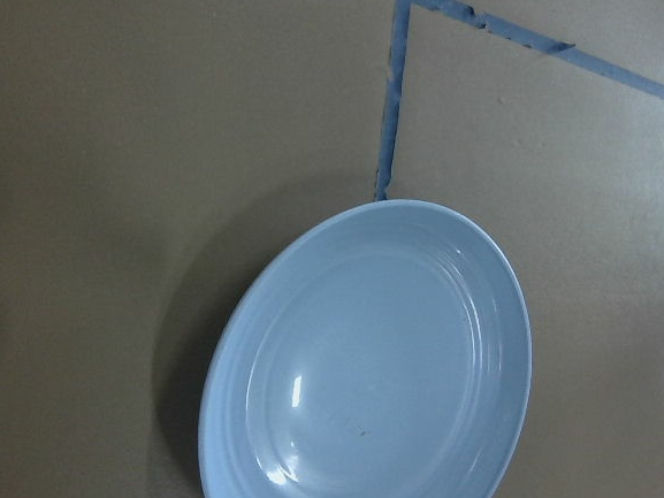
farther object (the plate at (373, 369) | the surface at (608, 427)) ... the surface at (608, 427)
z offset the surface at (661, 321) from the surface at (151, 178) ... 22 cm
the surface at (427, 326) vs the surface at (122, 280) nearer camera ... the surface at (122, 280)
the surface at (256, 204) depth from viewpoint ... 24 cm
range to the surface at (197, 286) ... 23 cm
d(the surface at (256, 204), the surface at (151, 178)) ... 5 cm
